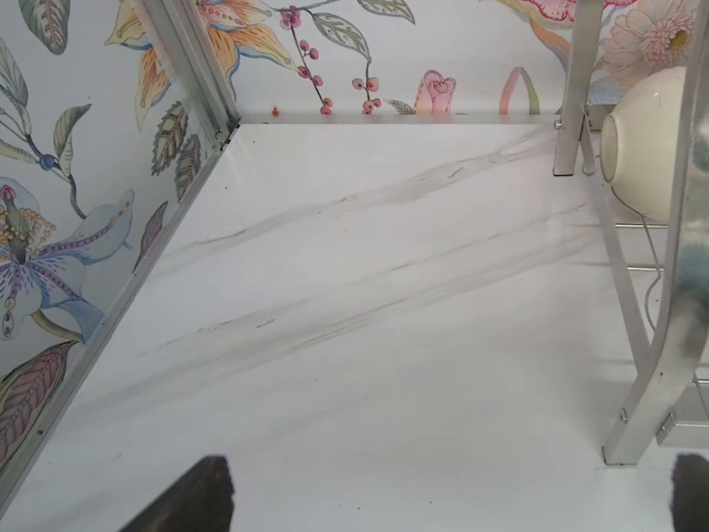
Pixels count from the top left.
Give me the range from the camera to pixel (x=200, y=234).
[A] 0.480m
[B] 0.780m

A

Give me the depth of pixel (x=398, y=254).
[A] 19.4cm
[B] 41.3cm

B

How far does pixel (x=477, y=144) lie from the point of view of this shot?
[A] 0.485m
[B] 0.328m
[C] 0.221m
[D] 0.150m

A

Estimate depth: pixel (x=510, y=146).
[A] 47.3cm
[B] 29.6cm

A

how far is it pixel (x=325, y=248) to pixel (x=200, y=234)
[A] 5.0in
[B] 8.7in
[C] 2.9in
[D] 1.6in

A

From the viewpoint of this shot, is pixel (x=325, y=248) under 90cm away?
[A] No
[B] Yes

B

